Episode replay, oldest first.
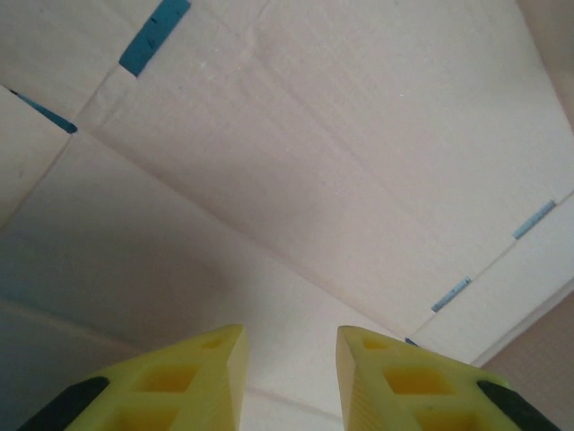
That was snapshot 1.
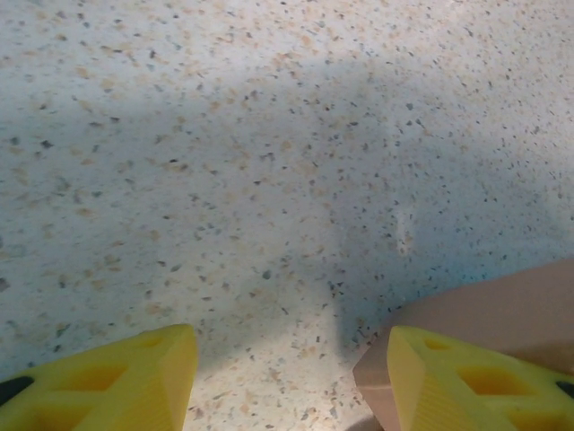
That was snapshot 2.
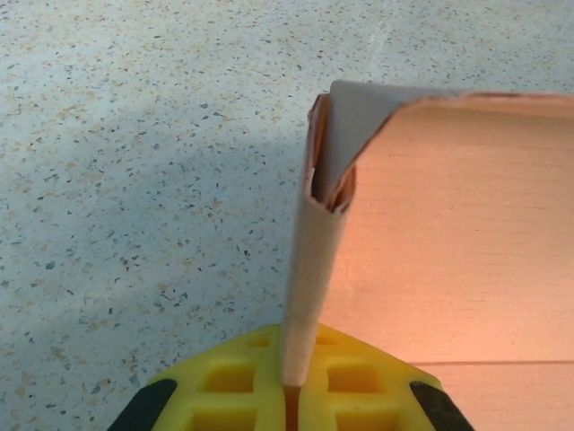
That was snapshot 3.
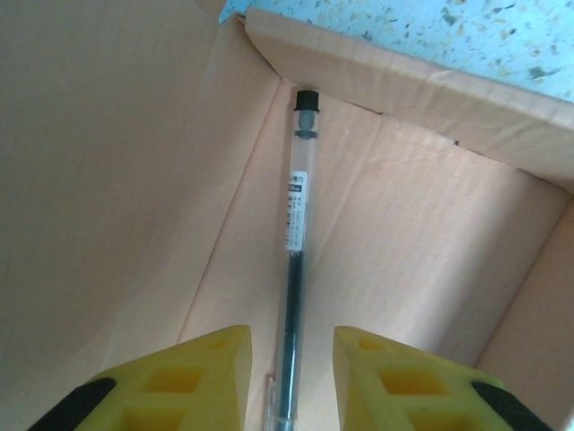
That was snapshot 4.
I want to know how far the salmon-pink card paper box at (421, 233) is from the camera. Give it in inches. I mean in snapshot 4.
~4.6 in
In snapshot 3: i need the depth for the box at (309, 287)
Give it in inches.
~2.0 in
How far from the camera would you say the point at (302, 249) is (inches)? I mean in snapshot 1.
~4.2 in
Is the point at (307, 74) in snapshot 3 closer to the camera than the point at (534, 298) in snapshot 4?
No
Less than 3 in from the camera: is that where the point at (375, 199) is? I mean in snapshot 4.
No
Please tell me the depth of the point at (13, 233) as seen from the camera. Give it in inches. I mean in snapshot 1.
~3.0 in
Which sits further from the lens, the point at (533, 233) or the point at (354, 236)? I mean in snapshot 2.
The point at (533, 233)
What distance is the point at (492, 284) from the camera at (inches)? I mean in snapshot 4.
~4.4 in
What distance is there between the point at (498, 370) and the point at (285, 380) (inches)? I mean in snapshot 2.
~2.9 in
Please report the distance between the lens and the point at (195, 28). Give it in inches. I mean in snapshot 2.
~5.0 in
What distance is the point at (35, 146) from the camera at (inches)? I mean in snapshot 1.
~2.8 in
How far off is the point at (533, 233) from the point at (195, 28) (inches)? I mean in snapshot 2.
~8.2 in
